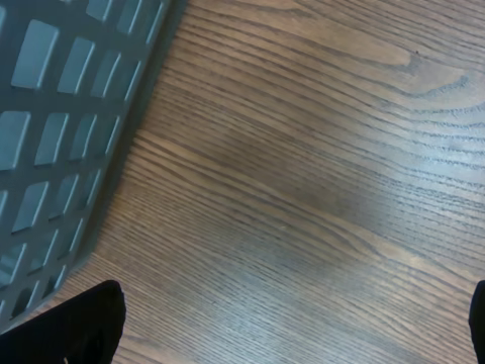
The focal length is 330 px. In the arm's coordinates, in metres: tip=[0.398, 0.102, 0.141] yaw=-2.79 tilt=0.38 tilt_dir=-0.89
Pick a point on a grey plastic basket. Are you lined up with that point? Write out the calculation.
Grey plastic basket: pixel (65, 56)
Spot straight below the gripper: (317, 209)
Offset right in the image ≈ -0.105 m
Offset up in the image ≈ 0.083 m
Image right, in the arm's axes = (cos(yaw), sin(yaw)) = (cos(-2.79), sin(-2.79)) = (-0.939, -0.344)
Image up, in the arm's axes = (-sin(yaw), cos(yaw)) = (0.344, -0.939)
Move = offset right × image right + offset up × image up = -0.105 × (-0.939, -0.344) + 0.083 × (0.344, -0.939) = (0.127, -0.042) m
Goal = tip + move = (0.398, 0.102) + (0.127, -0.042) = (0.525, 0.060) m
Length of the move = √(0.127² + (-0.042)²) = 0.134 m
Lined up (within 0.02 m)? 0.134 ≥ 0.02, so no
